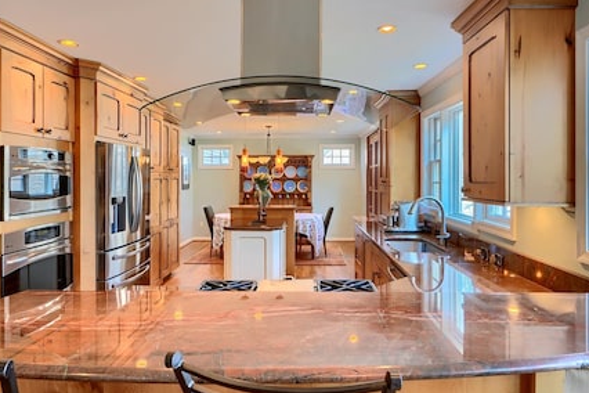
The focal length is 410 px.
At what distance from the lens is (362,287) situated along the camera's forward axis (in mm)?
2093

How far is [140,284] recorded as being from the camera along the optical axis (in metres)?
4.41

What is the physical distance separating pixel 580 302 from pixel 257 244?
3497 mm

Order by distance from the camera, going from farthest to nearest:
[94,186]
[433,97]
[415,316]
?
[433,97] → [94,186] → [415,316]

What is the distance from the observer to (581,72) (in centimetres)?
187

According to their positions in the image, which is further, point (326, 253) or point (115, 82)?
point (326, 253)

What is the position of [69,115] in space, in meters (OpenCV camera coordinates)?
(-1.88, -0.68, 3.34)

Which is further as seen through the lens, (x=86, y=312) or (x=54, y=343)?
(x=86, y=312)

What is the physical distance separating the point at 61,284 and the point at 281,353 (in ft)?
9.33

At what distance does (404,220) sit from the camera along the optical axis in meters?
4.09

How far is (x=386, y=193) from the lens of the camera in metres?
5.04

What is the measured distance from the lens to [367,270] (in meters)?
4.21

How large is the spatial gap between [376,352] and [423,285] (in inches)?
34.7

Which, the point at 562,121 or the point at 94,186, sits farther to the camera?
the point at 94,186

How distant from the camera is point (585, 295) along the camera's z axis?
163 cm

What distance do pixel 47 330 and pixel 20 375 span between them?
273mm

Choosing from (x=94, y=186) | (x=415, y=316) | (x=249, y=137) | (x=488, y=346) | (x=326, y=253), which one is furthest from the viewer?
(x=249, y=137)

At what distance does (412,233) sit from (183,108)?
2.82 metres

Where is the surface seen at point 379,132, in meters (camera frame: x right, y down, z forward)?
(1.13, -0.87, 5.39)

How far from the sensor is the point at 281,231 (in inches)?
192

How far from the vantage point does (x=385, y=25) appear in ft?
8.14

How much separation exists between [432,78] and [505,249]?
1925 mm

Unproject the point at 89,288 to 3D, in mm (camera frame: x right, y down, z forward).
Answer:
(-1756, 778, 3506)
